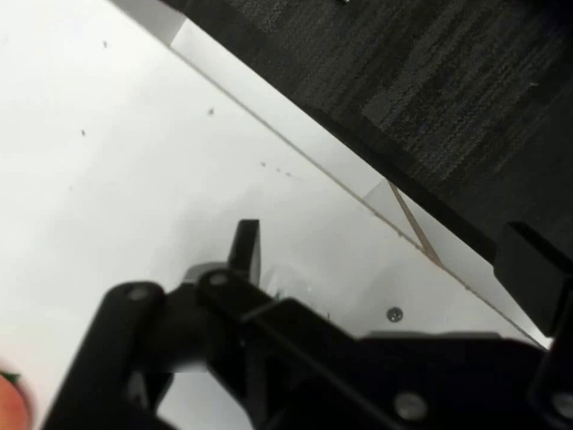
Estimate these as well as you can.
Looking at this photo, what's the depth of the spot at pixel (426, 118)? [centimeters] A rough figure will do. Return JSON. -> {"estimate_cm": 96}
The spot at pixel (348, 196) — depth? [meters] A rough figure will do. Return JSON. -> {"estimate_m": 0.21}
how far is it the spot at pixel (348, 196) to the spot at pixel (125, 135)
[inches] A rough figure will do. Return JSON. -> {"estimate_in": 4}
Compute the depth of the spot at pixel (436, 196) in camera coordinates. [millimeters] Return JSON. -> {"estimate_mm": 983}
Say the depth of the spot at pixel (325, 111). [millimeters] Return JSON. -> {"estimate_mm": 985}
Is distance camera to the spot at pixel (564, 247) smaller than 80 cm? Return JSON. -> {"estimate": false}
